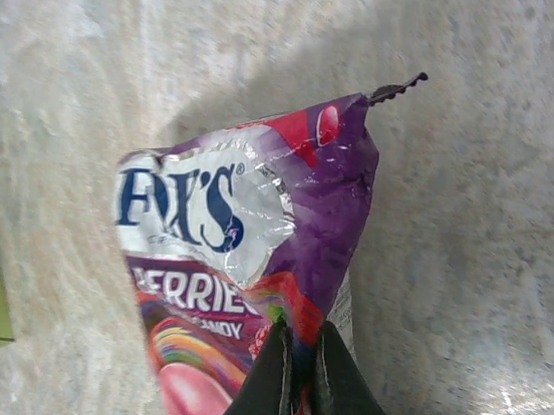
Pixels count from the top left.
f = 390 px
Compute the depth of point (6, 136) in camera coordinates. Answer in centimetres. No need to be exact. Format: JSON
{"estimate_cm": 30}
Judge whether point (205, 131) lies more than 40 cm away from the camera. Format: JSON
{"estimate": false}
For this photo, is point (451, 278) or point (257, 108) closer to the camera? Format: JSON
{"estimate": "point (451, 278)"}
